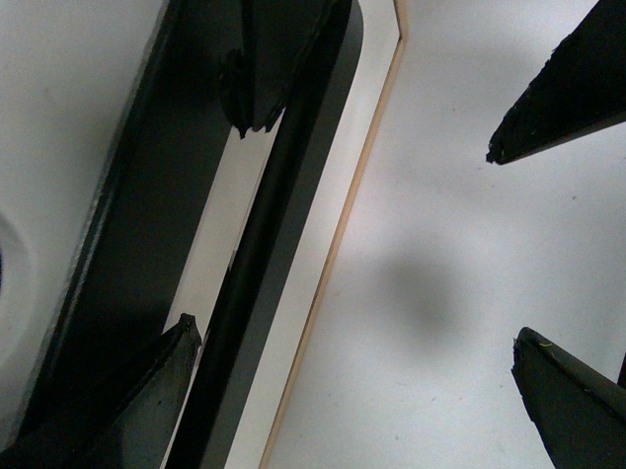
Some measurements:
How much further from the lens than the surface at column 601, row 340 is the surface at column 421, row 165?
~41 millimetres.
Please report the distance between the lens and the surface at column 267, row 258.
~81 millimetres.
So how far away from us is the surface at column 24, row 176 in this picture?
~68 millimetres.
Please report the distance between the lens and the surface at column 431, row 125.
~230 millimetres.
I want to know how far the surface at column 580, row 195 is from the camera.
~199 millimetres.
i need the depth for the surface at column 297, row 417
~232 millimetres.
